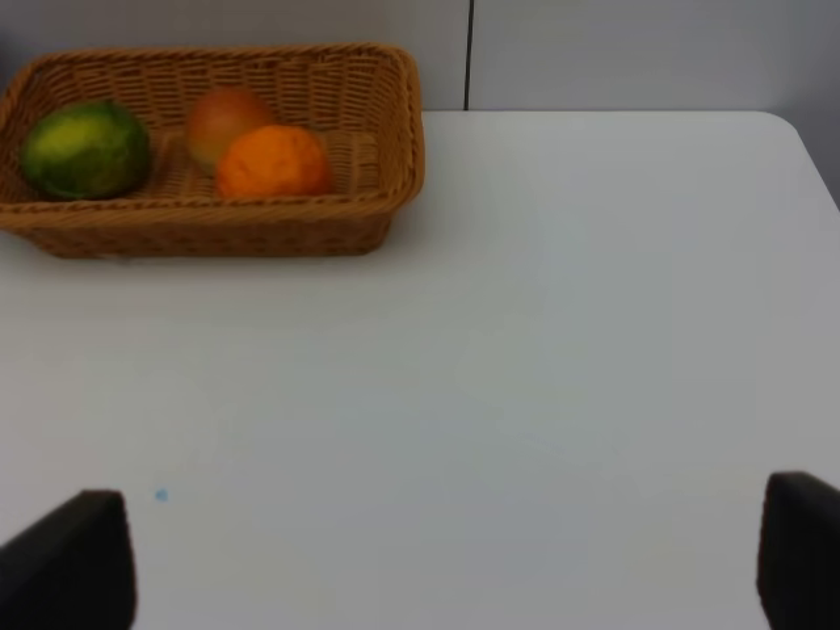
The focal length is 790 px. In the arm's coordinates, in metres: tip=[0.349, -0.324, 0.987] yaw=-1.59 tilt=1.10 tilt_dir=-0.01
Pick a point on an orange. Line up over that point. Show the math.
Orange: at (276, 160)
Going straight down, the gripper lands: below the picture
Gap right in the picture ≈ -0.096 m
Gap up in the picture ≈ 0.345 m
Picture right, in the arm's axes = (cos(yaw), sin(yaw)) = (cos(-1.59), sin(-1.59)) = (-0.019, -1.000)
Picture up, in the arm's axes = (-sin(yaw), cos(yaw)) = (1.000, -0.019)
Move = gap right × picture right + gap up × picture up = -0.096 × (-0.019, -1.000) + 0.345 × (1.000, -0.019) = (0.347, 0.089) m
Target = tip + move = (0.349, -0.324) + (0.347, 0.089) = (0.696, -0.235) m
Length of the move = √(0.347² + 0.089²) = 0.358 m
Lined up before moving (within 0.02 m)? 0.358 ≥ 0.02, so no
